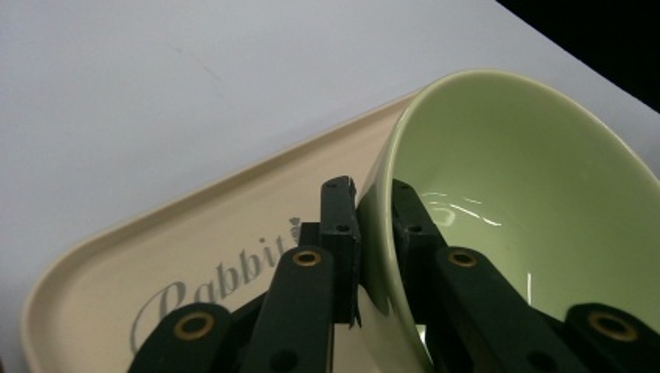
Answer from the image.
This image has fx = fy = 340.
**how far away is the spot at pixel (156, 154) from the camera in this shot
No need to be exact.**
8 inches

**closer one? the spot at pixel (75, 181) / the spot at pixel (21, 249)**
the spot at pixel (21, 249)

**Q: distance between the spot at pixel (156, 154) and the spot at pixel (47, 167)? No need to be exact.**
2 inches

**depth from camera for the spot at pixel (64, 303)
No need to be exact.**
6 inches

**How far do you reckon the spot at pixel (75, 181) is from the spot at pixel (64, 303)? No need to be exact.**
3 inches

**Please compare the spot at pixel (266, 83) and the spot at pixel (47, 167) and say which is nearer to the camera.**
the spot at pixel (47, 167)

